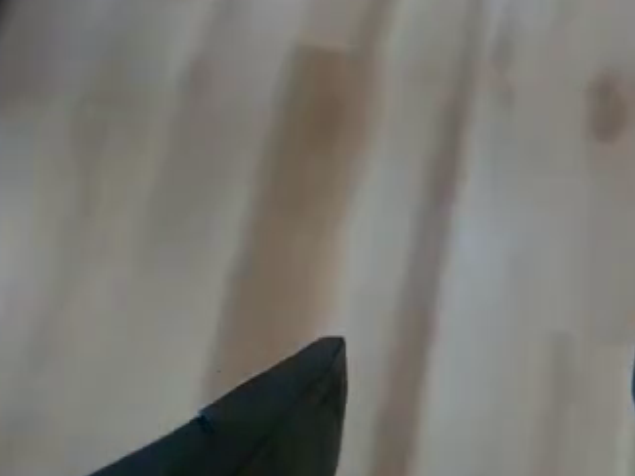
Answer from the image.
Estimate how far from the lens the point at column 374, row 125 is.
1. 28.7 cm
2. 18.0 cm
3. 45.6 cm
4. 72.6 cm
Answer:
1.
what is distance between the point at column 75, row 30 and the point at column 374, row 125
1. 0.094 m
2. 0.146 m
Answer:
2.
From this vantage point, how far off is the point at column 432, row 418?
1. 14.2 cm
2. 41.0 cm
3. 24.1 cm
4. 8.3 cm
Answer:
3.
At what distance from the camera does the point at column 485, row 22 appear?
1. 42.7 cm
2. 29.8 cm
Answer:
2.
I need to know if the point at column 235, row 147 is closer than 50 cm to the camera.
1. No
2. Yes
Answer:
2.
